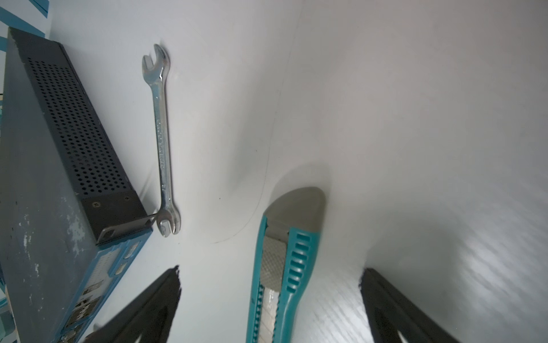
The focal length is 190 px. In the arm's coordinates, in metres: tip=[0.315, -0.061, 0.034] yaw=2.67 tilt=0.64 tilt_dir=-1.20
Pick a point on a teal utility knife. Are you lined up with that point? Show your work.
Teal utility knife: pixel (288, 239)
Spot straight below the gripper: (282, 266)
Gap right in the picture ≈ 0.003 m
Gap up in the picture ≈ 0.015 m
Picture right, in the arm's axes = (cos(yaw), sin(yaw)) = (cos(2.67), sin(2.67)) = (-0.891, 0.454)
Picture up, in the arm's axes = (-sin(yaw), cos(yaw)) = (-0.454, -0.891)
Move = gap right × picture right + gap up × picture up = 0.003 × (-0.891, 0.454) + 0.015 × (-0.454, -0.891) = (-0.009, -0.012) m
Goal = tip + move = (0.315, -0.061) + (-0.009, -0.012) = (0.306, -0.073) m
Distance to move = √((-0.009)² + (-0.012)²) = 0.015 m
Lined up (within 0.02 m)? 0.015 < 0.02, so yes
